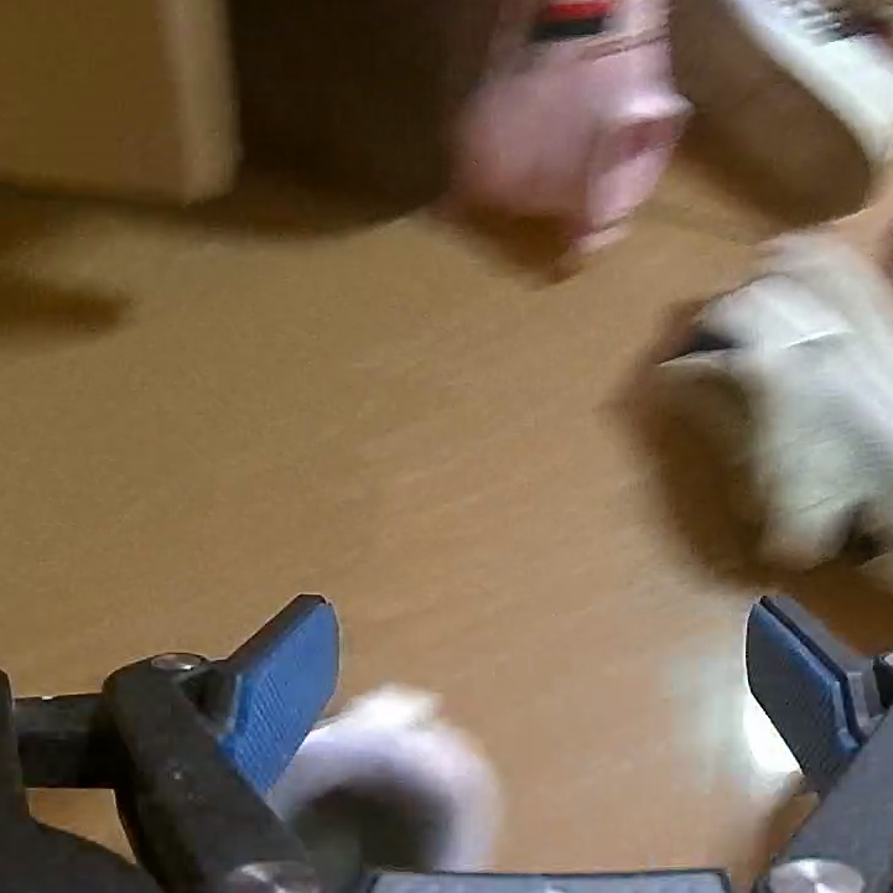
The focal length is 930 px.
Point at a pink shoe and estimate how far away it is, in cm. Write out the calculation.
Pixel: (569, 138)
Opposite edges: (529, 41), (682, 123)
Apparent size = √((682 − 529)² + (123 − 41)²) = 174 px
Physical size ≈ 6.4 cm
Distance = focal length × physical size / apparent size = 930 × 6.4 / 174 = 34.2 cm
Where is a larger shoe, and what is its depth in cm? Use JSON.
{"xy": [858, 451], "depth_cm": 28.4}
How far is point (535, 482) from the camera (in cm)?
31.9
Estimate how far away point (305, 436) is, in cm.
31.0
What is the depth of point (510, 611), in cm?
29.6
